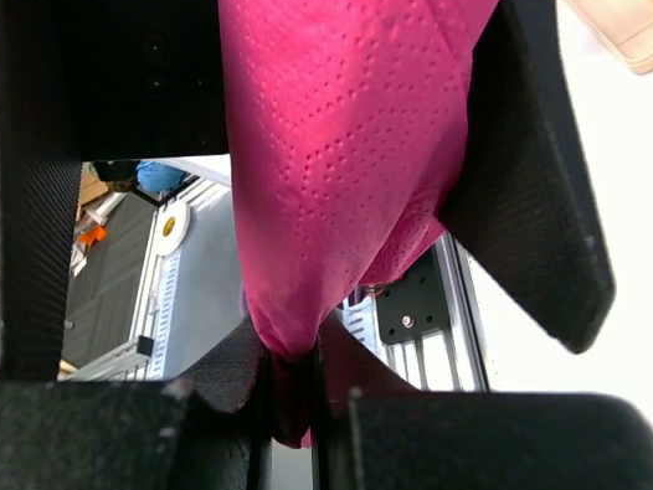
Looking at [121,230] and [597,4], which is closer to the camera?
[597,4]

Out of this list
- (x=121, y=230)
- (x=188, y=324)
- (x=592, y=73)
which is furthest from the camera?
(x=121, y=230)

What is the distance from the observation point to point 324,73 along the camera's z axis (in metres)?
0.073

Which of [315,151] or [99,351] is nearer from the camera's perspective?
[315,151]

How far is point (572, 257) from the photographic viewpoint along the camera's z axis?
0.228ft

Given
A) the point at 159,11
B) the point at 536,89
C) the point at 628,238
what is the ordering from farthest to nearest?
the point at 628,238
the point at 159,11
the point at 536,89

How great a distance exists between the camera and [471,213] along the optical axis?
0.091m

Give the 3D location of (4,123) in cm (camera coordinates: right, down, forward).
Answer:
(-4.1, -1.6, 6.0)

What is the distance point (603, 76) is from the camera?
1.437 ft

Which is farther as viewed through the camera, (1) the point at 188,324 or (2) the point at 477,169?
(1) the point at 188,324

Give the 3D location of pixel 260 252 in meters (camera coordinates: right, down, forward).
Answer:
(-0.013, 0.001, 0.097)

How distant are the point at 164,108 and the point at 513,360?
1.157ft

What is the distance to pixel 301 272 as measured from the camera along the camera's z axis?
9.5 cm

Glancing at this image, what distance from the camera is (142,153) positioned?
0.378ft

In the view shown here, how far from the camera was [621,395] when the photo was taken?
33.1cm

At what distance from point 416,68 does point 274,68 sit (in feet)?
0.072

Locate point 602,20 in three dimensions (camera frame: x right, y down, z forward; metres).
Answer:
(0.252, -0.206, 0.452)

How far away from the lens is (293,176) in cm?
8.4

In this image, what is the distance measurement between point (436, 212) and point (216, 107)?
0.188ft

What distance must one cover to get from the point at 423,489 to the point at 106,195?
4063 mm

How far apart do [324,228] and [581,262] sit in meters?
0.042

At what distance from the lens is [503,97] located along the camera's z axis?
3.07 inches

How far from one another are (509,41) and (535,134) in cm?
1.5
